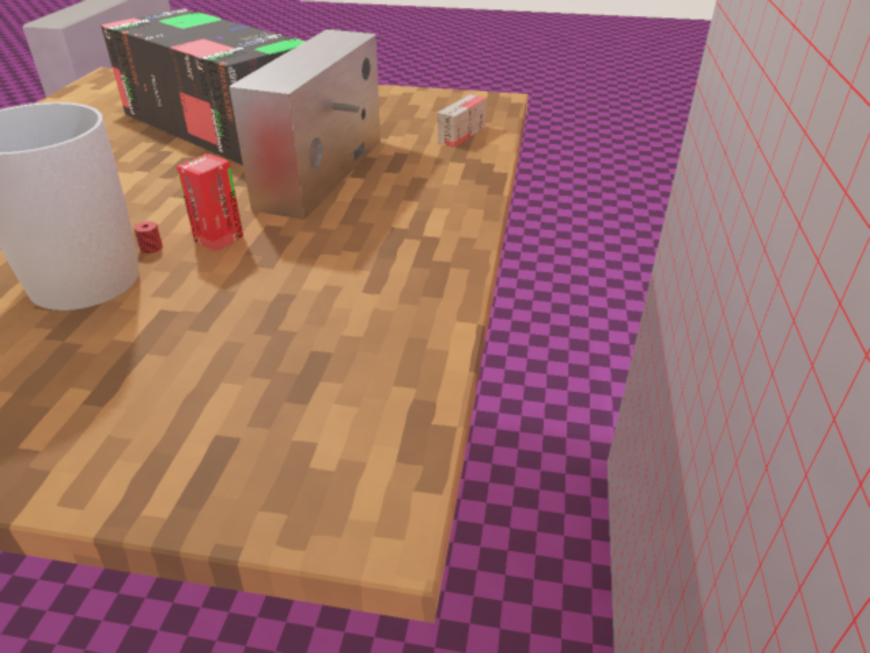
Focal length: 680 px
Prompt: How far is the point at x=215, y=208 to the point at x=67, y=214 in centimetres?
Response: 13.6 centimeters

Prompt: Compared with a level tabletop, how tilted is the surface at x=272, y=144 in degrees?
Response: 90 deg

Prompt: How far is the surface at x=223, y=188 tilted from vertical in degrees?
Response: 0 deg

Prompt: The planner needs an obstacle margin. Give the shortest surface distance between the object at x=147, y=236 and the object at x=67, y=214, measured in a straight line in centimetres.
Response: 1.0 centimeters

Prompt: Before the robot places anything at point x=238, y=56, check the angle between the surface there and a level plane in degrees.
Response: 2 deg

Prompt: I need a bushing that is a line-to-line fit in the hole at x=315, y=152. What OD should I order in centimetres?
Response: 3.1 centimeters

